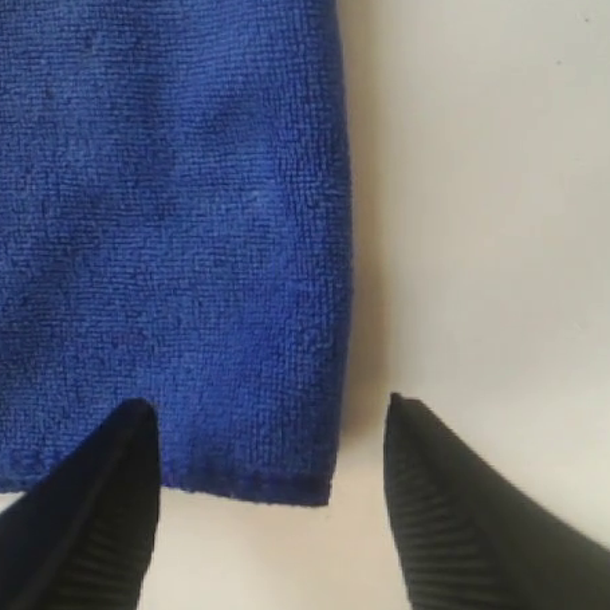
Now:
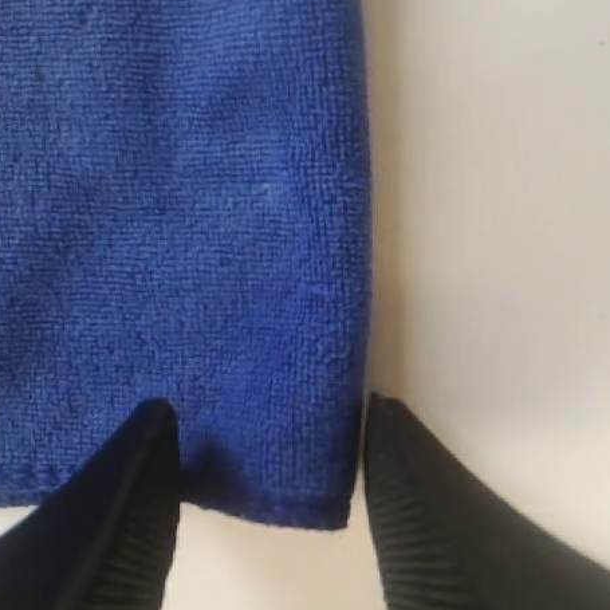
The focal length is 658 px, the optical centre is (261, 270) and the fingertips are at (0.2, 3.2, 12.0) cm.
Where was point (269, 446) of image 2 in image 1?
[259, 429]
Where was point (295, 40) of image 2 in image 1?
[280, 63]
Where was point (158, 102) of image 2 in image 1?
[157, 118]
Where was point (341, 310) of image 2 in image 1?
[325, 304]
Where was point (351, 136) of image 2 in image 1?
[332, 148]
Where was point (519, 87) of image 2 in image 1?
[485, 100]
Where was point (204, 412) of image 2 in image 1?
[192, 402]
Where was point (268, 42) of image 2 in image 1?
[256, 64]
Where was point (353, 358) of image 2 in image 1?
[336, 348]
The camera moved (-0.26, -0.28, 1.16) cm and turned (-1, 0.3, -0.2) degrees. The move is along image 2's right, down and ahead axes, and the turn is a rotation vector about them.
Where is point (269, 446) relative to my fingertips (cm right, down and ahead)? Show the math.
Match in image 1: (259, 429)
Lens distortion: small
Without the rotation = (259, 429) rotated by (1, -0.3, 0.2) degrees = (255, 417)
Shift in y = 417 - 446 = -29 px
Pixels from centre = 417 - 270 = 147 px
Depth = (focal length * move down - pixels from centre * move ahead) / shift = (658 * (-0.28) - 147 * 1.16) / (-29) = (-184.24 - 170.52) / (-29) = -354.76 / (-29) = 12.2 cm
Right of the camera = (x - centre x) * depth / focal length = (269 - 261) * 12.2 / 658 = 0.1 cm
Down from the camera = (y - centre y) * depth / focal length = (446 - 270) * 12.2 / 658 = 3.3 cm
Offset = (right, down, depth) - fingertips = (0.1, 3.3, 12.2) - (0.2, 3.2, 12.0) = (-0.1, 0.1, 0.2) cm
Between the fingers? yes
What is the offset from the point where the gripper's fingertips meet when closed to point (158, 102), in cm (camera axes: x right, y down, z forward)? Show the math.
Match in image 1: (157, 118)
Lens distortion: small
Without the rotation = (157, 118) rotated by (1, -0.3, 0.2) degrees = (154, 105)
Shift in x = 154 - 158 = -4 px, too small to triangulate
Depth by eye ≈ 12.6 cm
Right of the camera = (x - centre x) * depth / focal length = (158 - 261) * 12.6 / 658 = -2.0 cm
Down from the camera = (y - centre y) * depth / focal length = (102 - 270) * 12.6 / 658 = -3.2 cm
Offset = (right, down, depth) - fingertips = (-2.0, -3.2, 12.6) - (0.2, 3.2, 12.0) = (-2.2, -6.4, 0.6) cm
Between the fingers? no
